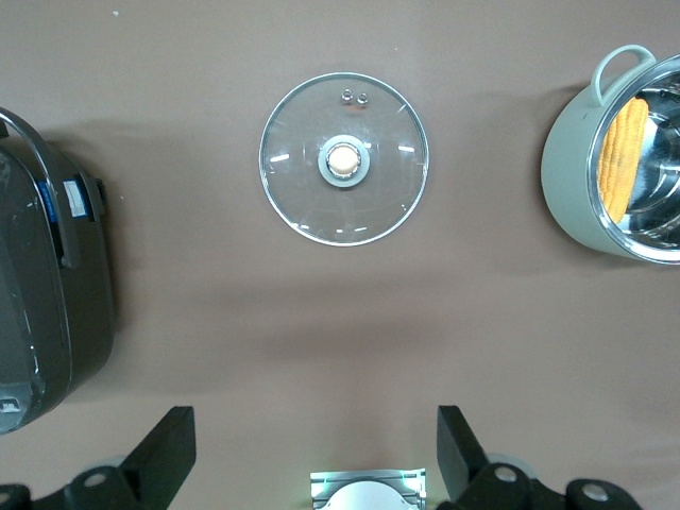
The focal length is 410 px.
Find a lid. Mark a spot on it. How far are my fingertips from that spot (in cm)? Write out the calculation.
Where the fingertips would meet: pixel (317, 415), depth ≈ 16.4 cm
Lid: pixel (343, 149), depth ≈ 56.2 cm
Ahead = object depth - fingertip depth = 56.2 - 16.4 = 39.8 cm
Right of the fingertips ≈ 1.1 cm
Down from the fingertips ≈ -21.3 cm
Total distance = √(ahead² + right² + down²) = √(39.8² + 1.1² + (-21.3)²) = 45.2 cm
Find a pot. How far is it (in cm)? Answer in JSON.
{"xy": [655, 201], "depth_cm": 56.8}
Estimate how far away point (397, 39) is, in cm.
55.3
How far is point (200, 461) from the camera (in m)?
0.68
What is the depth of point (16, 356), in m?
0.44
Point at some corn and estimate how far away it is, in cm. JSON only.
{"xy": [622, 148], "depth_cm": 50.6}
